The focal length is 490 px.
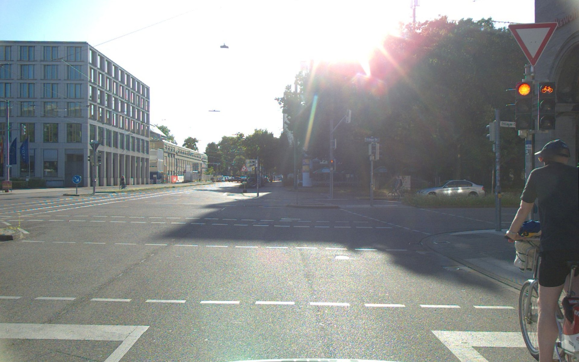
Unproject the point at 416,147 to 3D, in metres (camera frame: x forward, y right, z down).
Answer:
(43.76, 11.00, -2.63)

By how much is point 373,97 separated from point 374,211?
1038 inches

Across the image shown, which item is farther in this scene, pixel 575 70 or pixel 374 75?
pixel 374 75

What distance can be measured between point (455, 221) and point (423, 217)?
1.72 meters

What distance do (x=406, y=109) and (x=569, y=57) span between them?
29351 mm

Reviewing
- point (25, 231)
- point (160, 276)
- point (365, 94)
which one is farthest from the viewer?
point (365, 94)

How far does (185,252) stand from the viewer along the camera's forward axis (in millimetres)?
10184

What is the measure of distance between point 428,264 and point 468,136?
36.4 meters

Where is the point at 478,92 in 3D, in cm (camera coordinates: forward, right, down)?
(4315, 1633, -726)

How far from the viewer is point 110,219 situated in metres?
17.3

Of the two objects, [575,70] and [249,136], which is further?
[249,136]

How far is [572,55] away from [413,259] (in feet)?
24.8

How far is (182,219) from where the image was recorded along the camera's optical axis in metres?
18.0

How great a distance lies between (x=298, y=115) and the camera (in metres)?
47.6

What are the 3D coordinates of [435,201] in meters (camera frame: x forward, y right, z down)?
(24.69, 7.18, 1.13)

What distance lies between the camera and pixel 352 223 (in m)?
17.3

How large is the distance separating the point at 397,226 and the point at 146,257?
9.62 metres

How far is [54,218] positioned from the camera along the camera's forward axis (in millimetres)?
17389

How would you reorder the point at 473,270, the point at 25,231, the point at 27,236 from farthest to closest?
the point at 25,231 → the point at 27,236 → the point at 473,270

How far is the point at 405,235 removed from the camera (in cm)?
1416

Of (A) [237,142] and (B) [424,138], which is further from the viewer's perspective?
(A) [237,142]

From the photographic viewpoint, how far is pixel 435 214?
821 inches

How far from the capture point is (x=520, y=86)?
8.50 metres
